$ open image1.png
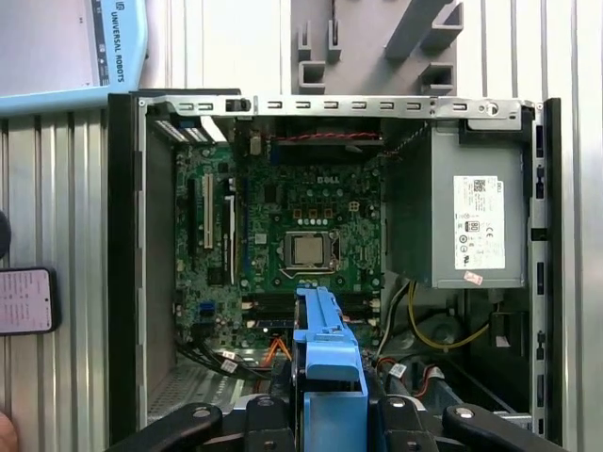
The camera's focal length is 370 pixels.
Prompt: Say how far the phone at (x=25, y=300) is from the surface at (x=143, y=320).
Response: Best guess: 9.9 inches.

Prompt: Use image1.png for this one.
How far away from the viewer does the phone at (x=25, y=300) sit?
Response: Around 17.2 inches.

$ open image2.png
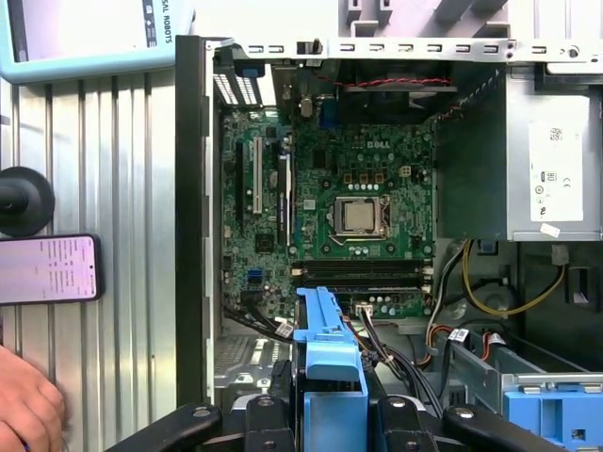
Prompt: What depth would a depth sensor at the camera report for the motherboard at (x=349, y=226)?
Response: Somewhere near 16.9 inches.

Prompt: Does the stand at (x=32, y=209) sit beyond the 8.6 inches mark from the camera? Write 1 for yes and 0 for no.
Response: 1

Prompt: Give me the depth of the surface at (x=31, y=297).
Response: 17.0 inches or so.

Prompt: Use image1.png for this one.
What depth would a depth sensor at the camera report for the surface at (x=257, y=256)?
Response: Close to 17.4 inches.

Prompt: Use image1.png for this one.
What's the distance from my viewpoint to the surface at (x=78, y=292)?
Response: It's 17.8 inches away.

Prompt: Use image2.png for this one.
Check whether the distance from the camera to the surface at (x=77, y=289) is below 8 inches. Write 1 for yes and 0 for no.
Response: 0

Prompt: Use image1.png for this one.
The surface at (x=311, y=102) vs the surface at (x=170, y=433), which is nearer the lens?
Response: The surface at (x=170, y=433) is the nearer one.

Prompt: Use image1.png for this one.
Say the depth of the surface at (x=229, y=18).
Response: About 18.0 inches from the camera.

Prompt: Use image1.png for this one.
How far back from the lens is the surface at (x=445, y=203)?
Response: That's 12.2 inches.

